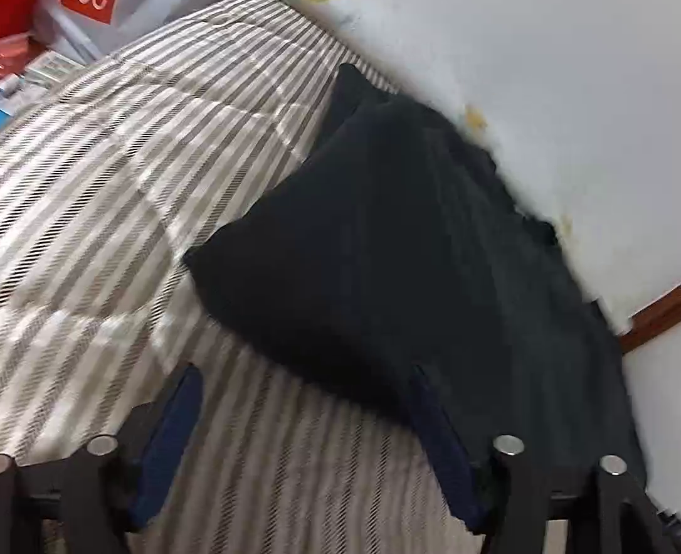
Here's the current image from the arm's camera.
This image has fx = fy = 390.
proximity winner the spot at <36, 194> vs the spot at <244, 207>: the spot at <36, 194>
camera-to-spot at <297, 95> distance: 252 mm
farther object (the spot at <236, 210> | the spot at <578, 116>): the spot at <578, 116>
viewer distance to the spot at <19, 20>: 243 mm
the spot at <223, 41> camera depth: 228 mm
